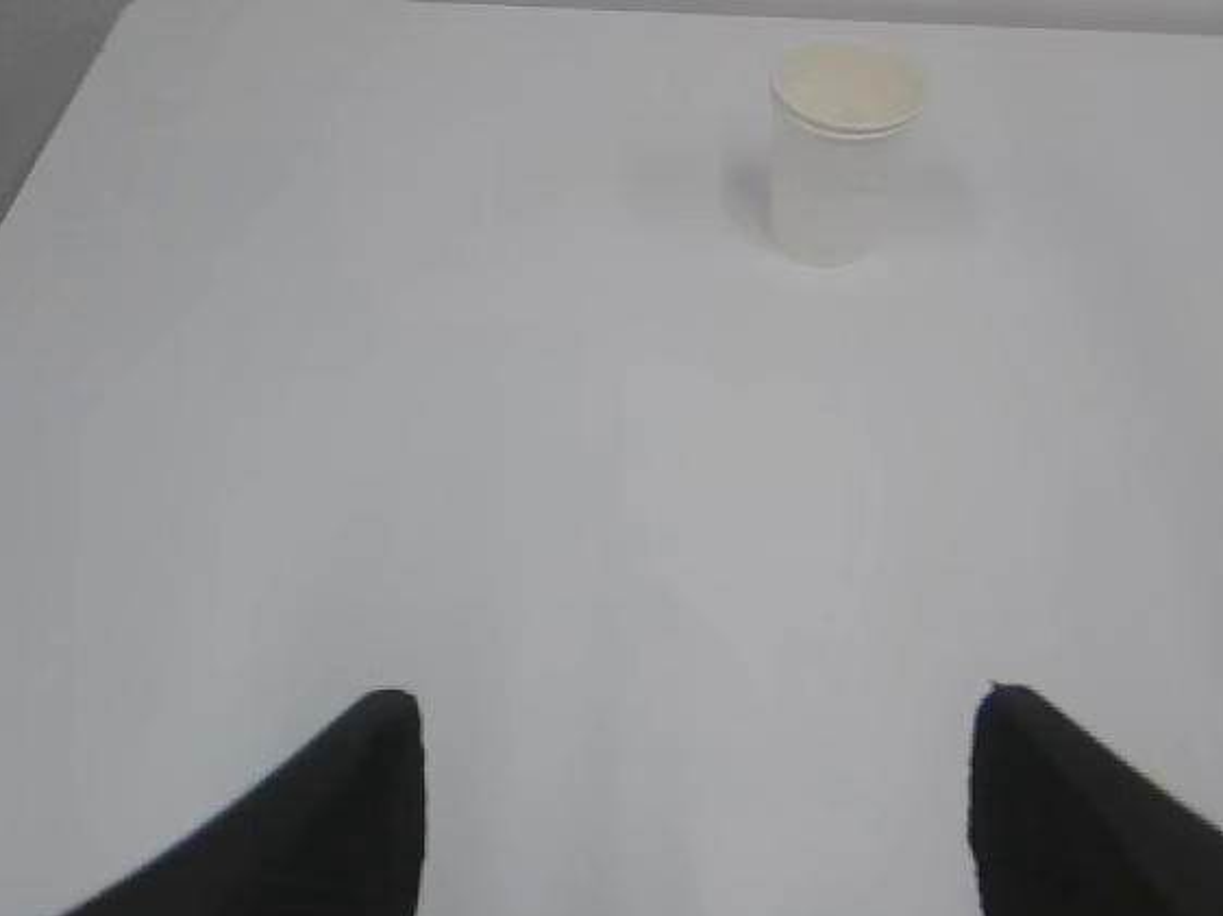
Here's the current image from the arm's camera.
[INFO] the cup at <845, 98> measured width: 0.058 m
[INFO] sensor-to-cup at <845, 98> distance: 0.504 m
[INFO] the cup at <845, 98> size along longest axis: 0.102 m
